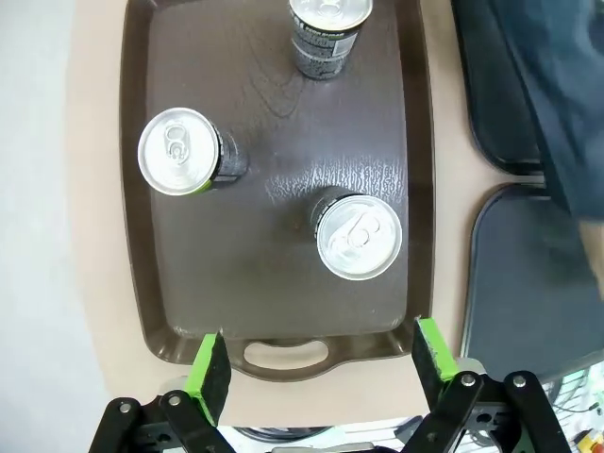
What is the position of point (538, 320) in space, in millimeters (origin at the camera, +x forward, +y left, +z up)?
(347, -297, -112)

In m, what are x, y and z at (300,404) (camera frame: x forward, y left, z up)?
(0.362, 0.001, -0.200)

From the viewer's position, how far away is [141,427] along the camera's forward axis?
8.5 cm

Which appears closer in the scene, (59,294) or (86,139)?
(86,139)

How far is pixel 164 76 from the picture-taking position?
29.3cm

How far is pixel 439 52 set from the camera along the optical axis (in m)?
0.30

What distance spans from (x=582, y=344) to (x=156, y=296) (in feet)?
1.87

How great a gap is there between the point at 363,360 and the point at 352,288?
0.08m

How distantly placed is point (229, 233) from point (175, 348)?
13.8 cm

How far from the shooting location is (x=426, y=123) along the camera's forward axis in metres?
0.29

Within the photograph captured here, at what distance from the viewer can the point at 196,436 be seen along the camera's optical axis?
0.08 meters

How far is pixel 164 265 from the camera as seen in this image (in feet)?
1.07

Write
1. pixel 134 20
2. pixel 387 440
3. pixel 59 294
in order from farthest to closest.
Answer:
pixel 387 440
pixel 59 294
pixel 134 20

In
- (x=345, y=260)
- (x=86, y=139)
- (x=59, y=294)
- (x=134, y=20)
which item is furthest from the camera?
(x=59, y=294)

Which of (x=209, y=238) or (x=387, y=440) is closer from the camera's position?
(x=209, y=238)

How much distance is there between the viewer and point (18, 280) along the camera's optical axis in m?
0.34

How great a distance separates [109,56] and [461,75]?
0.37 m

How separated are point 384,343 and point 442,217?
0.14 meters

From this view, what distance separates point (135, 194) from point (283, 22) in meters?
0.22

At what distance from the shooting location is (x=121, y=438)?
75 millimetres

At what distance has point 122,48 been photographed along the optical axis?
0.27 m

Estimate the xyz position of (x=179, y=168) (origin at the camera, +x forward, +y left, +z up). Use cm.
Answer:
(19.3, 7.3, 3.7)

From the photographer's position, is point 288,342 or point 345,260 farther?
point 288,342
